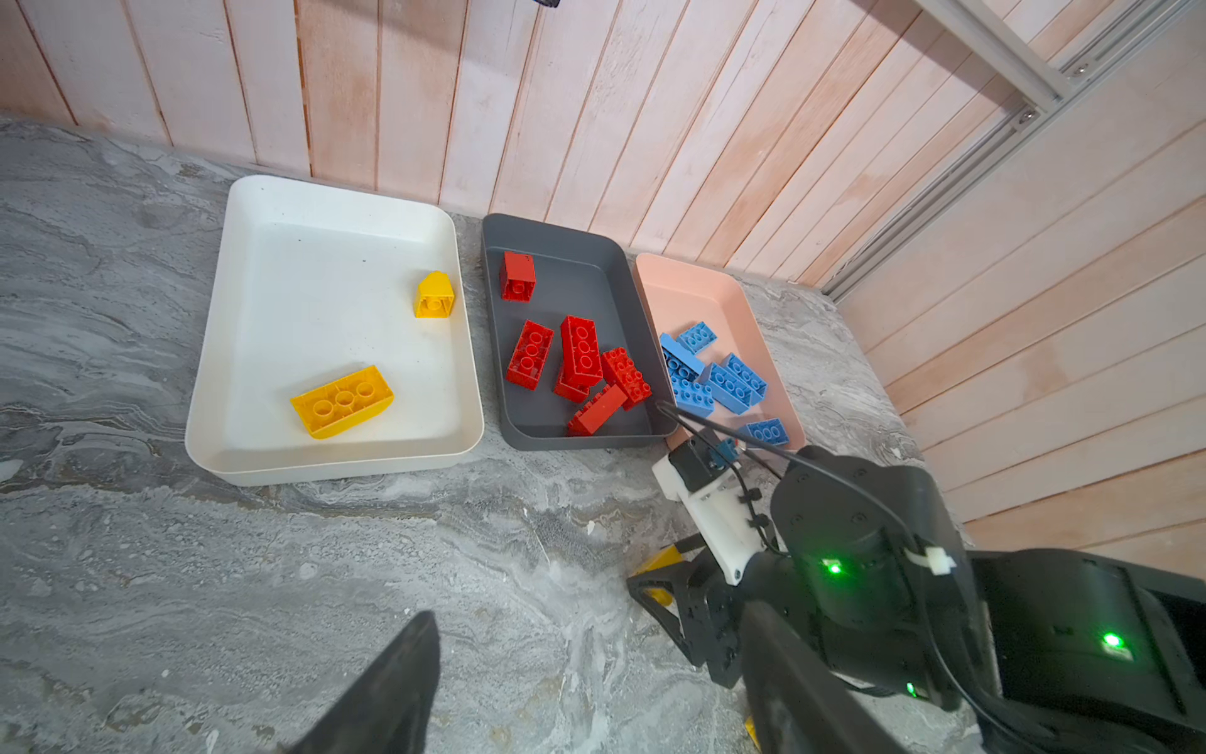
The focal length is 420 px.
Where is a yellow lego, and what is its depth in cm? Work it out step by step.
Location: (336, 406)
Opposite edges: (335, 381), (354, 426)
Size in pixels = sqrt((354 - 335)**2 + (426 - 381)**2) = 49 px
Actual size ~ 3.9 cm
Depth = focal length * actual size / size in pixels = 420 * 3.9 / 49 = 33.4 cm
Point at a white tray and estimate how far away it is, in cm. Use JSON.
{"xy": [328, 255], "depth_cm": 41.3}
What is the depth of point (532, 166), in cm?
53.8
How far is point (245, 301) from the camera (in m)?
0.357
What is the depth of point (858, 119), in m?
0.593
